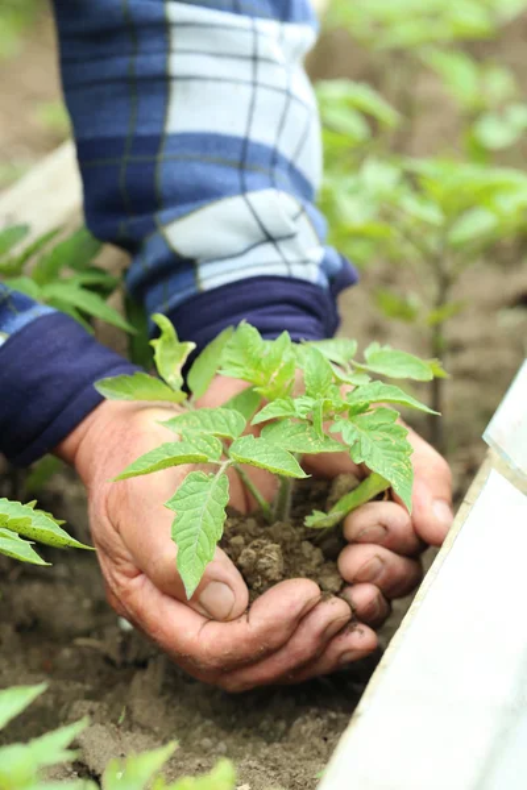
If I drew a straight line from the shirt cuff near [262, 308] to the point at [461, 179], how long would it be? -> ~21.3 cm
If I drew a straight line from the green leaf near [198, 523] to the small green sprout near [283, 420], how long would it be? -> ~7.2 cm
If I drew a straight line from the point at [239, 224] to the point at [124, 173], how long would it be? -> ~8.2 cm
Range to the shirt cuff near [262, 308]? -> ~80.9 cm
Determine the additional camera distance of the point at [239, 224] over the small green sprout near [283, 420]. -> ~15.8 cm
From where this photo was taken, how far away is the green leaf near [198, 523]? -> ~62.6 cm
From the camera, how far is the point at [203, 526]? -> ~62.6 cm
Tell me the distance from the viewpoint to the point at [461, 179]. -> ~95.2 cm
